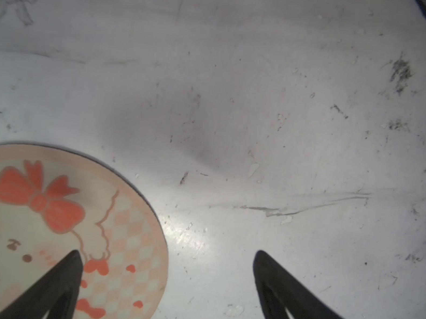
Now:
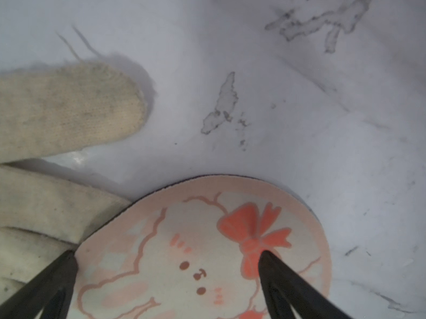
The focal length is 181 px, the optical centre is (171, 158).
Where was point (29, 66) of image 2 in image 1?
out of view
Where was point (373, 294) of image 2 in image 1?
[240, 208]
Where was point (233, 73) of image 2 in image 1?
out of view
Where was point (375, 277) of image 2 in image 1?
[229, 193]
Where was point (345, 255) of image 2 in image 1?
[181, 183]
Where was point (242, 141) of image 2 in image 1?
[8, 126]
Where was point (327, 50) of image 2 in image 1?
[26, 24]
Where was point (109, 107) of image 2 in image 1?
out of view
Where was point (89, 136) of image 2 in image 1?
out of view
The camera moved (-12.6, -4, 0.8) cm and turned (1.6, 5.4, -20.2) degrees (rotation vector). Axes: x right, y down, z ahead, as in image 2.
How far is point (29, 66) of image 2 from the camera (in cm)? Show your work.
In image 1: out of view, so can't triangulate
Estimated depth ≈ 6.8 cm
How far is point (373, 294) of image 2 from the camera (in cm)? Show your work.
In image 1: (240, 208)
Lens distortion: small, but non-square pixels can throw off triangulation
Estimated depth ≈ 13.3 cm
